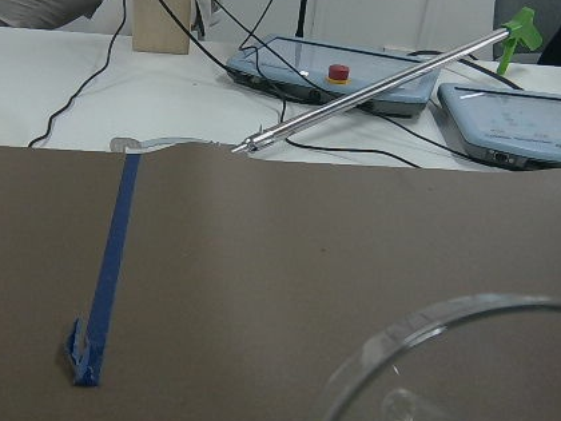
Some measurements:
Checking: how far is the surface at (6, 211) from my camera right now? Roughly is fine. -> 37cm
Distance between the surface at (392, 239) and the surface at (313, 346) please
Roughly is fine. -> 11cm
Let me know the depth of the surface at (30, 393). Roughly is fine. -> 25cm
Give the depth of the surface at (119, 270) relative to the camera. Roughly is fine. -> 33cm
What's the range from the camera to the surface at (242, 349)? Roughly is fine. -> 29cm
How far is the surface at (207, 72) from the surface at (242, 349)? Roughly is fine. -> 72cm
